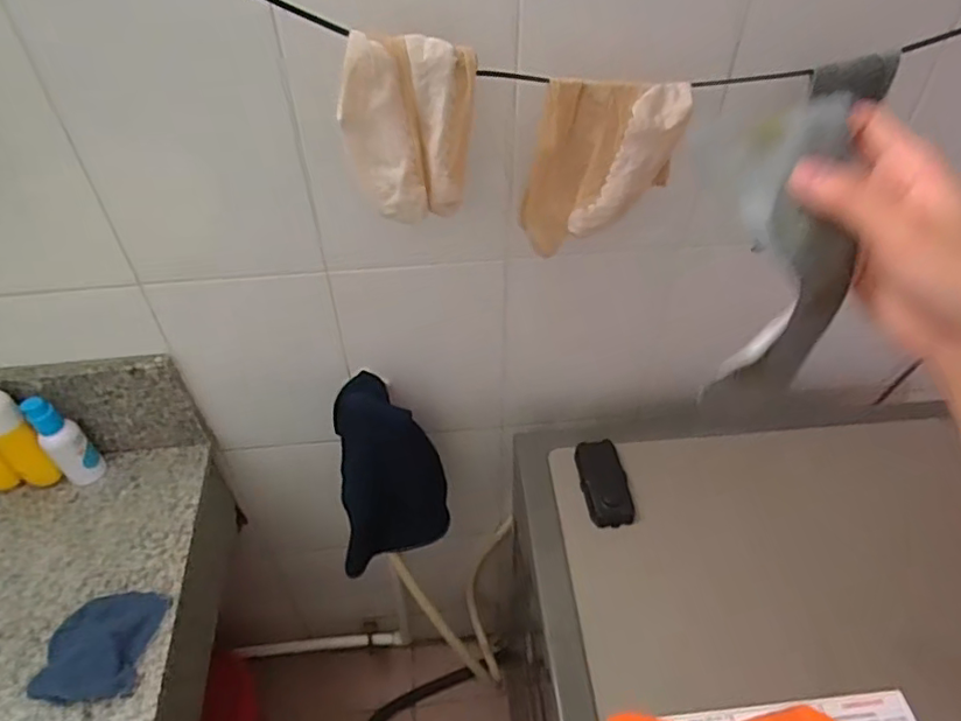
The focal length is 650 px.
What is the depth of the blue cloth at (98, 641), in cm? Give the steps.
Edges: (28, 696), (171, 599)
Physical size ≈ 18.0 cm
Size in the image = sqrt((171 - 28)^2 + (696 - 599)^2) = 173 px
Distance from the camera = focal length * physical size / size in the image = 650 * 18.0 / 173 = 67.6 cm
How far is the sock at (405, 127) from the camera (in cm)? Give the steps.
Edges: (408, 34), (408, 223)
Physical size ≈ 15.2 cm
Size in the image = 223 - 34 = 189 px
Distance from the camera = focal length * physical size / size in the image = 650 * 15.2 / 189 = 52.3 cm
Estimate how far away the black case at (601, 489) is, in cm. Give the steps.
Edges: (594, 441), (616, 528)
Physical size ≈ 10.4 cm
Size in the image = sqrt((616 - 594)^2 + (528 - 441)^2) = 90 px
Distance from the camera = focal length * physical size / size in the image = 650 * 10.4 / 90 = 75.1 cm
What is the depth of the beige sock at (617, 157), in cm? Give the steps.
Edges: (553, 79), (553, 254)
Physical size ≈ 15.4 cm
Size in the image = 254 - 79 = 175 px
Distance from the camera = focal length * physical size / size in the image = 650 * 15.4 / 175 = 57.2 cm
